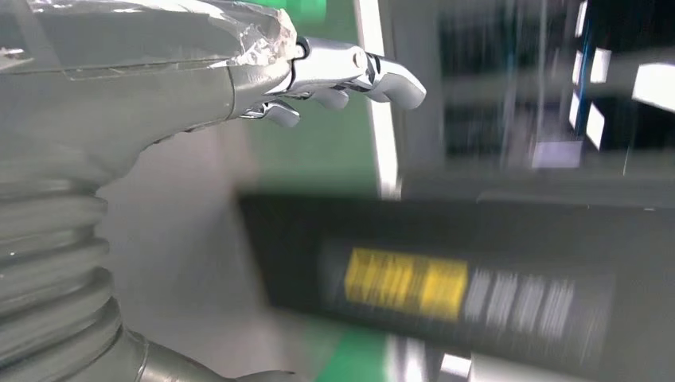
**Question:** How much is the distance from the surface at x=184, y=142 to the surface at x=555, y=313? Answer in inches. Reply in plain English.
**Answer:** The distance of the surface at x=184, y=142 from the surface at x=555, y=313 is about 12.1 in.

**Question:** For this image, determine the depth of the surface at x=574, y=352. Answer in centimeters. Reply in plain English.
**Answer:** The surface at x=574, y=352 is at a depth of 22.4 cm.

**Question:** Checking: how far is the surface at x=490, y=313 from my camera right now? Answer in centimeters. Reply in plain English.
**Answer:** The camera is separated from the surface at x=490, y=313 by 24.4 cm.

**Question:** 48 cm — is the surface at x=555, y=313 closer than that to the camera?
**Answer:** Yep

